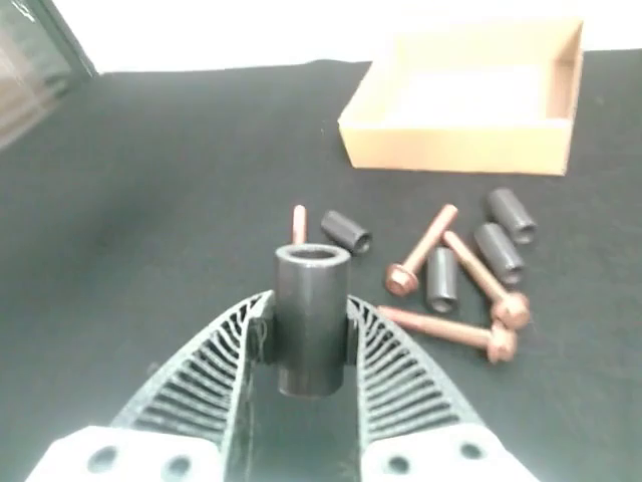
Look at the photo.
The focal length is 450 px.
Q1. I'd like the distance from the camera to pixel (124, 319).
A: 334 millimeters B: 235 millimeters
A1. A

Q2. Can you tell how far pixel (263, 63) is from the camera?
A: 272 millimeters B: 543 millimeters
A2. B

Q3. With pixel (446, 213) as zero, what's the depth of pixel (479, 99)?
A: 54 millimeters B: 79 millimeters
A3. B

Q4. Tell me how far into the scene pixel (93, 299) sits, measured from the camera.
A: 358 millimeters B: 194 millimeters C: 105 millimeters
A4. A

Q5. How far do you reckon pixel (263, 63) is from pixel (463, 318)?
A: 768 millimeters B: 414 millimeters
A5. B

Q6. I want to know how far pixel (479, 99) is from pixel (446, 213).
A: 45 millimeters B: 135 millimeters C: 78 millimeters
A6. B

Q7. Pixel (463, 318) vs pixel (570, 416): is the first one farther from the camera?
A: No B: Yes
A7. B

